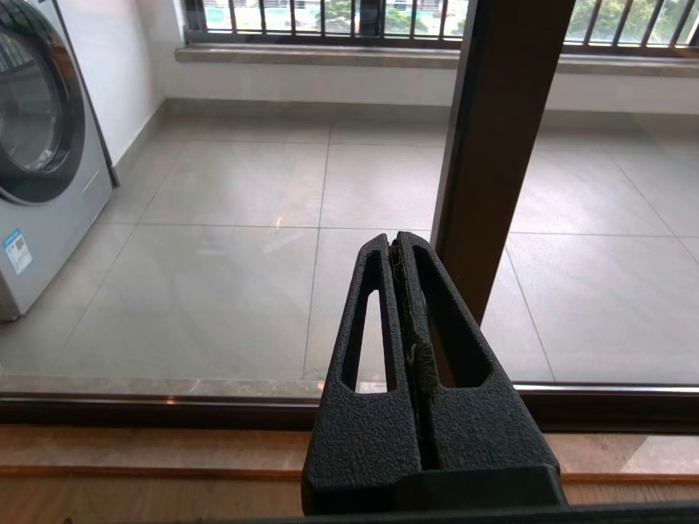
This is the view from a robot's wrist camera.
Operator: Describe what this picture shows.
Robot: A gripper points toward a glass door, with a tiled balcony, a front-loading washing machine and a barred railing or window on the other side.
Operator: What depth does the camera see pixel (150, 475) at, in mm? Answer in JSON.
Robot: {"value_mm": 883}
Operator: Which lies at the greater depth: pixel (74, 410) or pixel (484, 112)? Answer in JSON.
Robot: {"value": "pixel (74, 410)"}
Operator: In this picture, how far from the camera is the dark bottom track at (106, 407), in mm? Answer in JSON.
Robot: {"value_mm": 939}
Operator: Compared to pixel (477, 193), how much farther from the lens is pixel (111, 498), in mm? Answer in JSON.
Robot: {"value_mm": 282}
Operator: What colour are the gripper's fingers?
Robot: Black.
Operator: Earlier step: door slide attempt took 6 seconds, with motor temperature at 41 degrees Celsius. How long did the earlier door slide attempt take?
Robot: The earlier door slide attempt took 6 seconds.
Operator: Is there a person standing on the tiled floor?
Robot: No, there is nobody on the tiled floor.
